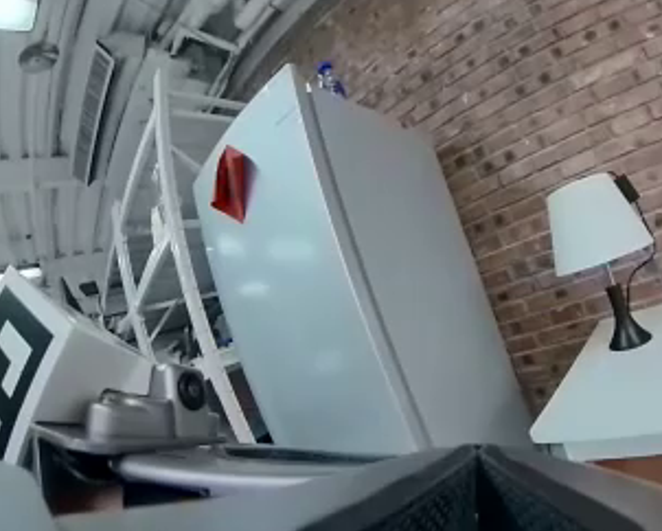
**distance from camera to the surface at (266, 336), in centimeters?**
83.5 centimeters

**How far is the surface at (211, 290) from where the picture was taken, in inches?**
77.4 inches

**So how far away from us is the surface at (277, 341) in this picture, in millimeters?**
802 millimeters

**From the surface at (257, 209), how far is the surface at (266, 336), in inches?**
11.6 inches

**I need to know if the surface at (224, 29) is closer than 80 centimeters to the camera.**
No

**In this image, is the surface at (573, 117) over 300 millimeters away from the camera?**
Yes

